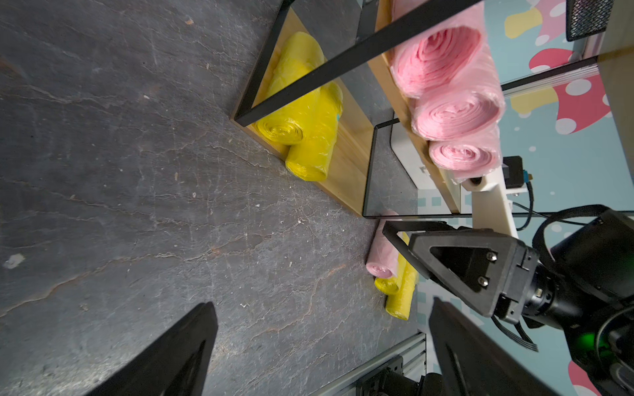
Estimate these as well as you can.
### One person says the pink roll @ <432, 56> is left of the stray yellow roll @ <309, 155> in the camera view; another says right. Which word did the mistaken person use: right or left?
Left

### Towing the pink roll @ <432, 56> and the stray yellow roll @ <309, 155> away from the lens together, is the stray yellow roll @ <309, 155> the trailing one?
No

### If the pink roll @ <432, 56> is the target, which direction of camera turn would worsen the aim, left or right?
Left

